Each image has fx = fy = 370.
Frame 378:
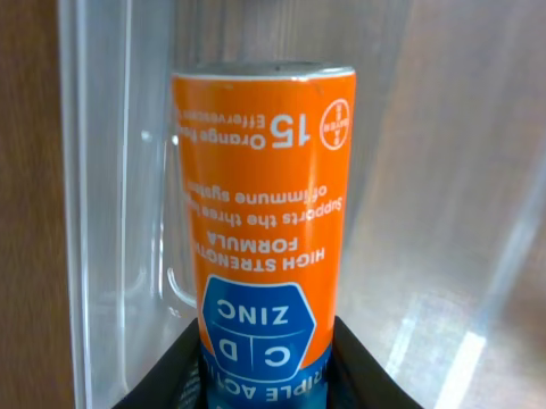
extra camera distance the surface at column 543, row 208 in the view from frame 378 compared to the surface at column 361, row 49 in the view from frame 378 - 5 centimeters
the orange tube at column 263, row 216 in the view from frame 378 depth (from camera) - 6 centimeters
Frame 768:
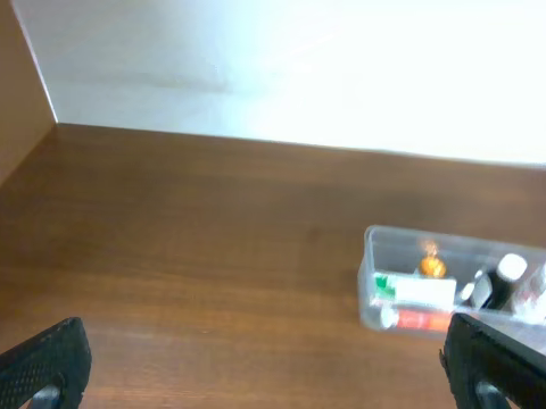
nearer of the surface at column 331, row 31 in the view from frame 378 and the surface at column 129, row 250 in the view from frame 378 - The surface at column 331, row 31 in the view from frame 378
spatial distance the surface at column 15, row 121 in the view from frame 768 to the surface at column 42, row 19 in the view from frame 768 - 21 centimeters
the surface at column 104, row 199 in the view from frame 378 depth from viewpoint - 20 centimeters
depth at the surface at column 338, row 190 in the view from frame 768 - 78 centimeters
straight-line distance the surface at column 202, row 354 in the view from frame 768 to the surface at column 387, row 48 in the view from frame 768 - 66 centimeters
